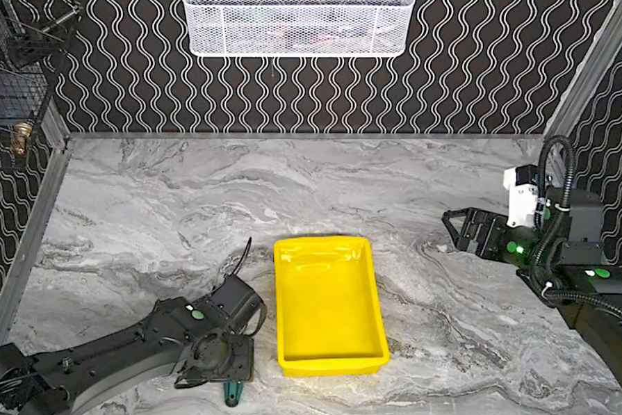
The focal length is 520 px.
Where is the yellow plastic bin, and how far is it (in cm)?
(329, 309), 93.5 cm
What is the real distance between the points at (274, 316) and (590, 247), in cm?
47.5
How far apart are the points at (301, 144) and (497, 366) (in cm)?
61.6
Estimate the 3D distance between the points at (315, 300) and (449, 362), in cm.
25.2
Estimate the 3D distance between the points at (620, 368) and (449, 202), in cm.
62.3
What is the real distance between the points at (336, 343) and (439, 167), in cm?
49.6
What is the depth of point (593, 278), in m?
0.595
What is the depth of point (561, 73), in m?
1.133
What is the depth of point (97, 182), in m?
1.153
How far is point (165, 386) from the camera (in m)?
0.872
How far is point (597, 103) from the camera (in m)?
1.121
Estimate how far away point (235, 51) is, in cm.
92.6
